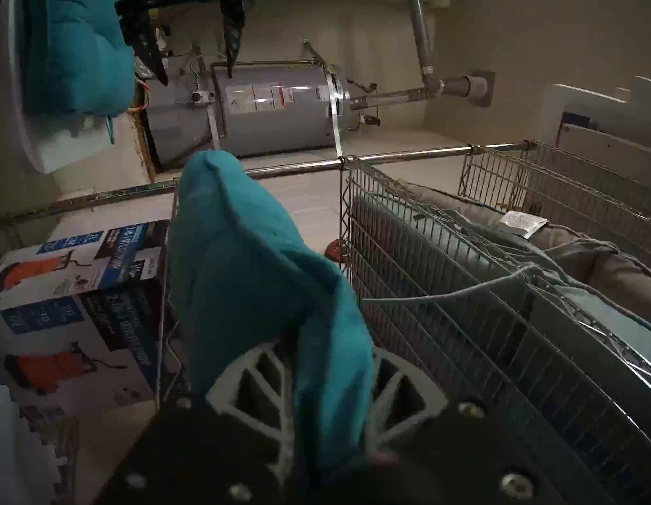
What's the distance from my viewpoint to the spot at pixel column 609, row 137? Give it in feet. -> 2.2 feet.
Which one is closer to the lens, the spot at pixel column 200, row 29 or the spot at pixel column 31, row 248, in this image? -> Looks like the spot at pixel column 31, row 248.
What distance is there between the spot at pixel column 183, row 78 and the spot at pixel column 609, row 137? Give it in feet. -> Roughly 7.3 feet.
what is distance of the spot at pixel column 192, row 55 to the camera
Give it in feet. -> 6.8 feet.
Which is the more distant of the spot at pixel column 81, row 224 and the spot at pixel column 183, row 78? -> The spot at pixel column 183, row 78 sits farther back.
